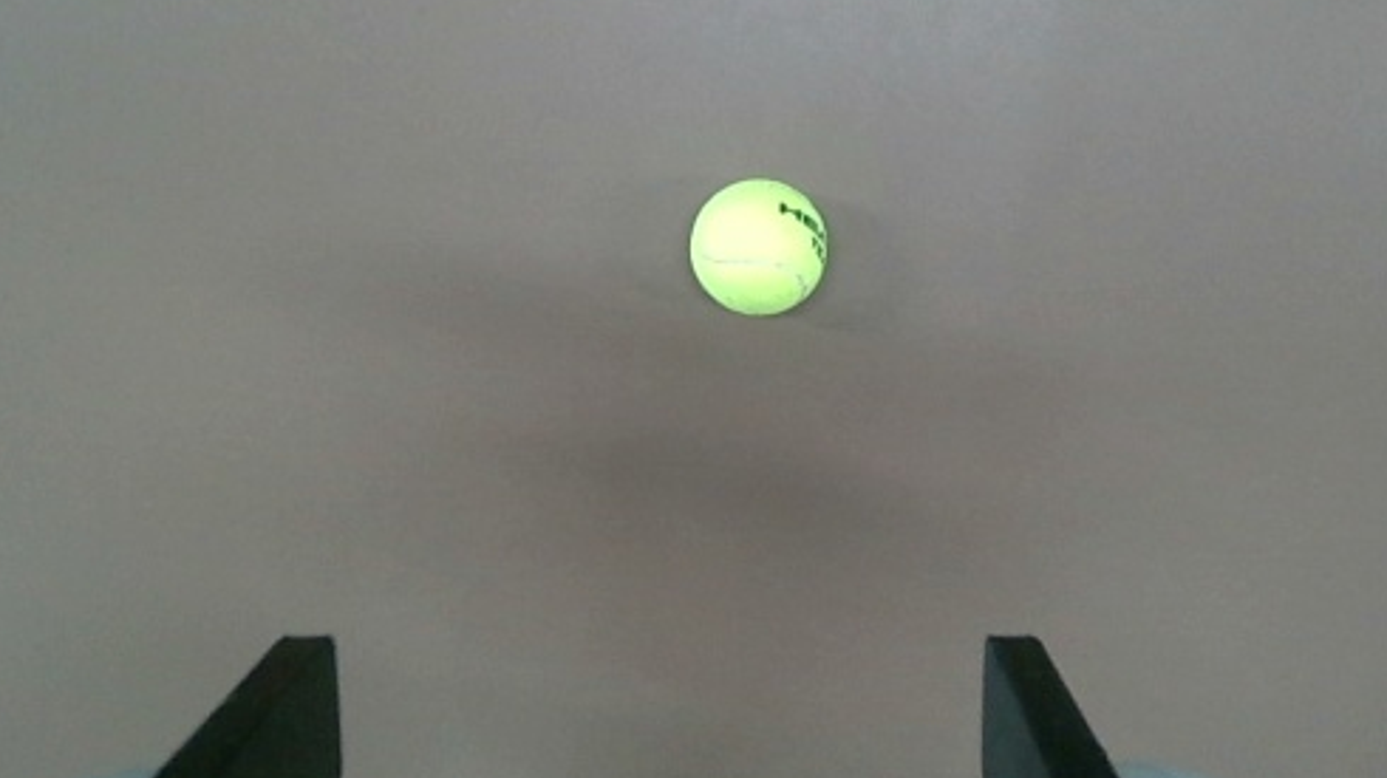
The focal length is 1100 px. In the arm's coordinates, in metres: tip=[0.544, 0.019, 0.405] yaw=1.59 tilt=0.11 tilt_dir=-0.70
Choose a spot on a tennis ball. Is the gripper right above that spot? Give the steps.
Tennis ball: pixel (760, 227)
Where the gripper would land: (764, 246)
Gap right in the image ≈ -0.002 m
Gap up in the image ≈ 0.008 m
Image right, in the arm's axes = (cos(yaw), sin(yaw)) = (cos(1.59), sin(1.59)) = (-0.019, 1.000)
Image up, in the arm's axes = (-sin(yaw), cos(yaw)) = (-1.000, -0.019)
Move = gap right · image right + gap up · image up = -0.002 · (-0.019, 1.000) + 0.008 · (-1.000, -0.019) = (-0.008, -0.002) m
Goal = tip + move = (0.544, 0.019) + (-0.008, -0.002) = (0.536, 0.017) m
Length of the move = √((-0.008)² + (-0.002)²) = 0.008 m
Lined up (within 0.02 m)? 0.008 < 0.02, so yes
